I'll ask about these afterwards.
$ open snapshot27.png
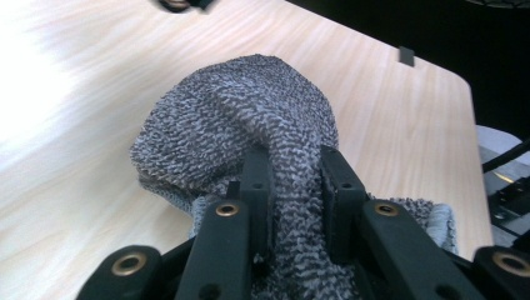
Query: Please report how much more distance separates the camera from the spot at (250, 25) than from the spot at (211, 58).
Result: 2.4 inches
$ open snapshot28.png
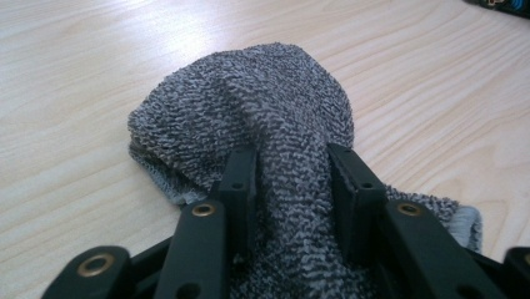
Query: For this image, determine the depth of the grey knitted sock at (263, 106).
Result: 3.6 inches
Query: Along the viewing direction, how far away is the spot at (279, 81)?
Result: 4.0 inches
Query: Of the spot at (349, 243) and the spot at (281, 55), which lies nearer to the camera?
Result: The spot at (349, 243)
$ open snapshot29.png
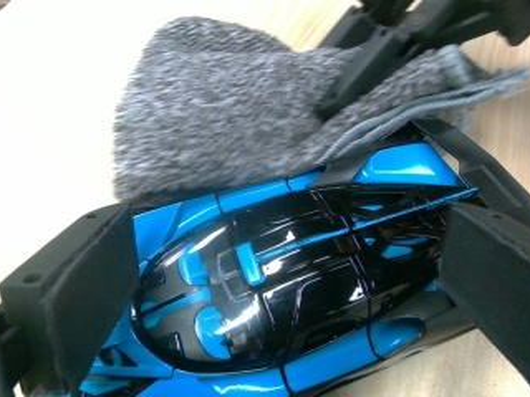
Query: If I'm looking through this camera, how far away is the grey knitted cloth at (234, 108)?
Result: 4.8 inches
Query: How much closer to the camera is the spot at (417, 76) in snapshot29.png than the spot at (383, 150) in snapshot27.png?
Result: 4.3 inches
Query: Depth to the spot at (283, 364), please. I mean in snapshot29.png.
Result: 3.5 inches
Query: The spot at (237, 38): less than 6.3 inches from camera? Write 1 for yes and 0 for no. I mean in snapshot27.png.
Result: 0
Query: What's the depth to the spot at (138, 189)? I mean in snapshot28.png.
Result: 5.0 inches
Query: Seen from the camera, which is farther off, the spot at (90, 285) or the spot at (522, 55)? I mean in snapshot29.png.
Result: The spot at (522, 55)
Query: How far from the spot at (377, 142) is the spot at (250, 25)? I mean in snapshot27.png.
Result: 8.0 inches
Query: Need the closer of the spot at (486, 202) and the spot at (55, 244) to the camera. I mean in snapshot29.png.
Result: The spot at (55, 244)
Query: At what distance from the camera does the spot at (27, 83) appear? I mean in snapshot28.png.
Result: 6.2 inches
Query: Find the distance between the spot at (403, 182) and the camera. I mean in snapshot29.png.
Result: 4.6 inches
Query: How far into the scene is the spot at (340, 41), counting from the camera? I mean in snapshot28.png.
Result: 8.2 inches
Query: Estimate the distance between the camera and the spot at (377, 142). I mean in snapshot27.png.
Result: 9.4 inches
